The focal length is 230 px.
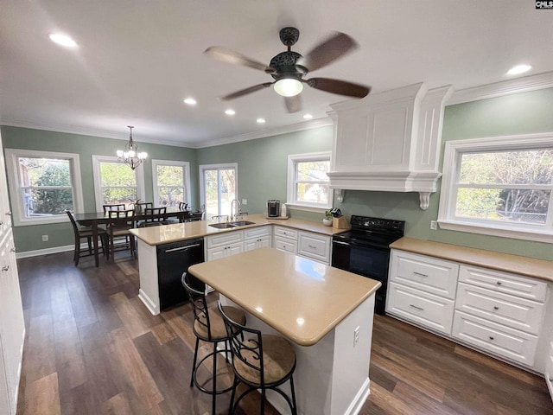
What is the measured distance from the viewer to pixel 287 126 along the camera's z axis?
4.21 meters

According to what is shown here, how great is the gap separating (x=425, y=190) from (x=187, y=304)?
316cm

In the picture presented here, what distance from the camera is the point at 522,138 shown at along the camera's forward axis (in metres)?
2.21

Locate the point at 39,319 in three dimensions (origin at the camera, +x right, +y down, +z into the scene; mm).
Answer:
(-2596, 1225, 2506)

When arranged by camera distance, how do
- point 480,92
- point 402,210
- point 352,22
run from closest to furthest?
point 352,22
point 480,92
point 402,210

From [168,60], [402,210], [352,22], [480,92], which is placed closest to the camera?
[352,22]

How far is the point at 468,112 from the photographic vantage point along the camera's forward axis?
2.46 m

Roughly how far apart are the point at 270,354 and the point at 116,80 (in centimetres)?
285

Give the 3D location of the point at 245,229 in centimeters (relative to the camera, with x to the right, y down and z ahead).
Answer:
(-46, 33, 346)

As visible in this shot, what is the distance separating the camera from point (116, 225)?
437 centimetres

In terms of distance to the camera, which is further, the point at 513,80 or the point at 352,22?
the point at 513,80

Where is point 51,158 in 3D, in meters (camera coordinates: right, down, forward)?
(-4.40, -0.95, 4.47)

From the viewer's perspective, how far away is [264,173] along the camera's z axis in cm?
477

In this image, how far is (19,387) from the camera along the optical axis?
5.57 feet

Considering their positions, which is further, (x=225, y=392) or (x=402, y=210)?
(x=402, y=210)

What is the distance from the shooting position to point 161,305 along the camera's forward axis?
266 cm

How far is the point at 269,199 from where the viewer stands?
4762mm

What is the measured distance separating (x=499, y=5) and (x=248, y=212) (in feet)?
15.0

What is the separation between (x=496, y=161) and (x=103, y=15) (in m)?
3.61

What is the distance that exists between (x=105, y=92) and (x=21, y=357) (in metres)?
2.68

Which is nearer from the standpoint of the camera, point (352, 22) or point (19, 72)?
point (352, 22)

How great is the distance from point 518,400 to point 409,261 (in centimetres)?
119

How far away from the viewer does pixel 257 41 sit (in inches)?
65.1
